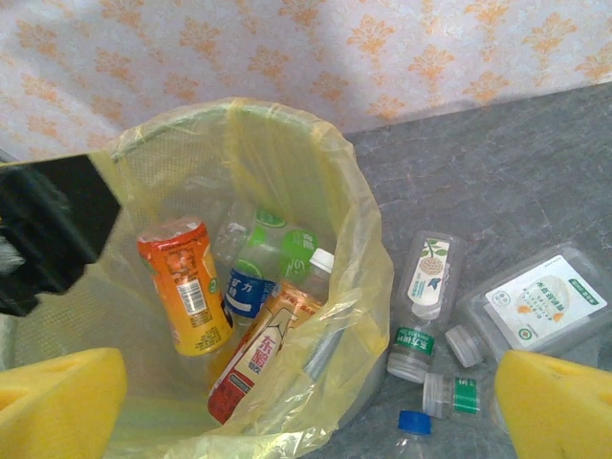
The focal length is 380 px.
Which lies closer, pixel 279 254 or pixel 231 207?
pixel 279 254

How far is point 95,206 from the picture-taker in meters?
0.20

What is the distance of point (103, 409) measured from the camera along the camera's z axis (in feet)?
0.28

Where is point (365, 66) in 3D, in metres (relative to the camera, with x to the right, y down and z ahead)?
(0.077, -0.221, 0.515)

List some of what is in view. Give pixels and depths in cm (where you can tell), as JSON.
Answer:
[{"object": "orange bottle", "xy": [186, 287], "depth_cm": 34.3}, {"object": "white cap", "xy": [323, 260], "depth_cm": 34.9}, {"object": "green-labelled clear bottle", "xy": [273, 251]}]

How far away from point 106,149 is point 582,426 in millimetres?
346

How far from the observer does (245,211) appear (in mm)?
395

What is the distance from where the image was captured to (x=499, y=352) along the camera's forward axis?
1.164 ft

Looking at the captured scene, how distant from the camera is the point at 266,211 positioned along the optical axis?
0.40 metres

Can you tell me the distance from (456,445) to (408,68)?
46.0cm

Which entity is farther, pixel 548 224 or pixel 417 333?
pixel 548 224

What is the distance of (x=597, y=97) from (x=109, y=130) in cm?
75.5

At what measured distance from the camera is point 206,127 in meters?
0.31

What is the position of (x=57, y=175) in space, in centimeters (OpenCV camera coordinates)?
(-12.4, -2.5, 18.2)

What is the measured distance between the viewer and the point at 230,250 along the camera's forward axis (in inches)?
14.68

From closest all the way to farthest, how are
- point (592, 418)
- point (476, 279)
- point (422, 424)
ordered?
point (592, 418)
point (422, 424)
point (476, 279)

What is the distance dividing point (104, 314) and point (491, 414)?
0.36 metres

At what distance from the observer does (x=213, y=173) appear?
360 mm
